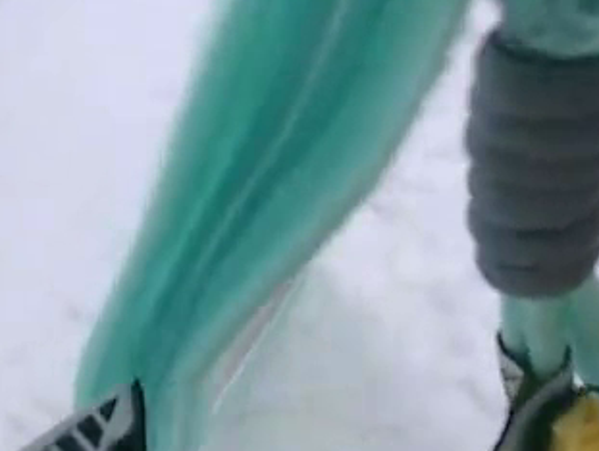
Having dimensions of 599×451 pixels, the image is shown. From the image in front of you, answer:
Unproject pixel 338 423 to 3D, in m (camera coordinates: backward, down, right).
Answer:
(-0.263, 0.059, 0.011)

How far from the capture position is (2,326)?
323mm

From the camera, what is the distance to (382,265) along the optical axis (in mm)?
290

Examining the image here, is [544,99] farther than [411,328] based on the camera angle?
No

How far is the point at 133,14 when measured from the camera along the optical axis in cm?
40.5

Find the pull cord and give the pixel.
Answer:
(546, 162)

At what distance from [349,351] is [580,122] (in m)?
0.186

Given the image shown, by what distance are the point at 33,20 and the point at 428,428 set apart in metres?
0.293

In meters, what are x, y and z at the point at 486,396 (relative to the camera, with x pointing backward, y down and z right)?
(-0.256, 0.049, 0.053)

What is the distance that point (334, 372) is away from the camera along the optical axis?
27.3 cm

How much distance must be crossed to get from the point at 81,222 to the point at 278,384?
115 millimetres

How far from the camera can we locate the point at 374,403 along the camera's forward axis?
10.37 inches

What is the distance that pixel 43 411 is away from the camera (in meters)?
0.296

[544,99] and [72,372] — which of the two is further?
[72,372]

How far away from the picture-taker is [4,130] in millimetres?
388

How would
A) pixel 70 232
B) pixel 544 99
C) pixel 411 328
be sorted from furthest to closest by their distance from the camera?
pixel 70 232
pixel 411 328
pixel 544 99

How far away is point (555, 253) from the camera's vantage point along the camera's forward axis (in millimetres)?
106

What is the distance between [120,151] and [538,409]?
0.859 ft
